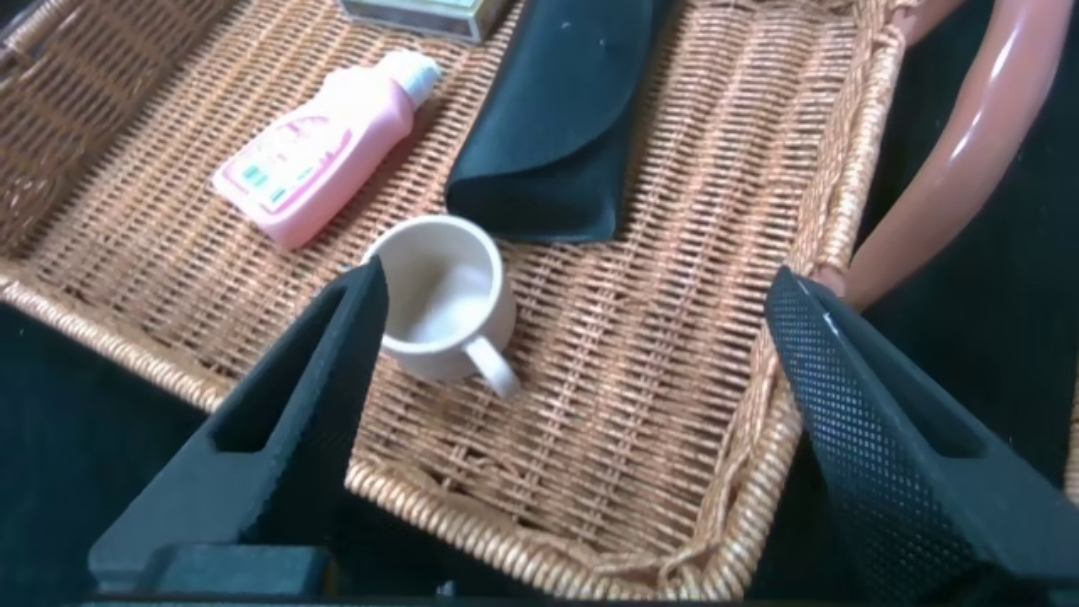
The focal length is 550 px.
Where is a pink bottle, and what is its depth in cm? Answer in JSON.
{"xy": [297, 171], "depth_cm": 24.7}
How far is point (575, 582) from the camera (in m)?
0.130
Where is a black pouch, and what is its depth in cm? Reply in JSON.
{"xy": [536, 176], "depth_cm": 21.7}
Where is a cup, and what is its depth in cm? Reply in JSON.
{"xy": [435, 314], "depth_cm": 22.2}
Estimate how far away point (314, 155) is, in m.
0.250
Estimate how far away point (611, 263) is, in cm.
23.2
